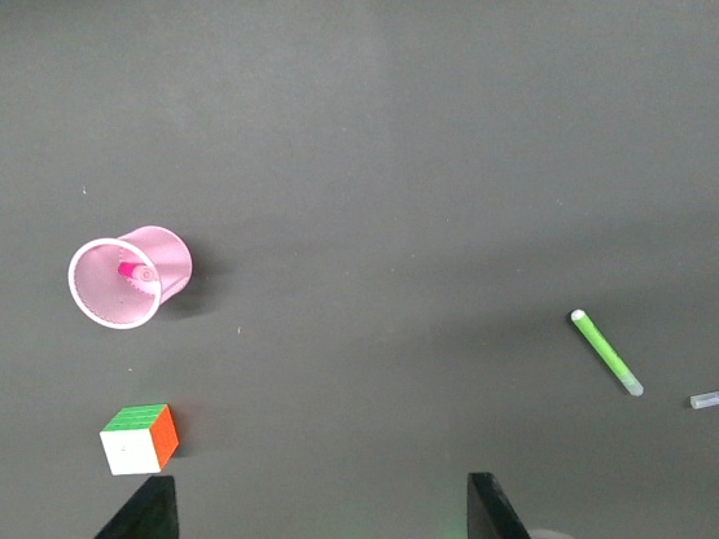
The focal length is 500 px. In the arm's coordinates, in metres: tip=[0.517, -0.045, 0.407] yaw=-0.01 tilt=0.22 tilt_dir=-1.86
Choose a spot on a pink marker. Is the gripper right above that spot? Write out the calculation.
Pink marker: at (135, 272)
Where the gripper would land: (368, 261)
Gap right in the picture ≈ -0.222 m
Gap up in the picture ≈ 0.008 m (measured in the arm's xy plane; from this camera angle, the point appears below the landing spot)
Picture right, in the arm's axes = (cos(yaw), sin(yaw)) = (cos(-0.01), sin(-0.01)) = (1.000, -0.010)
Picture up, in the arm's axes = (-sin(yaw), cos(yaw)) = (0.010, 1.000)
Move = gap right × picture right + gap up × picture up = -0.222 × (1.000, -0.010) + 0.008 × (0.010, 1.000) = (-0.222, 0.010) m
New position = tip + move = (0.517, -0.045) + (-0.222, 0.010) = (0.295, -0.035) m
Distance to move = √((-0.222)² + 0.010²) = 0.222 m
Lined up (within 0.02 m)? 0.222 ≥ 0.02, so no
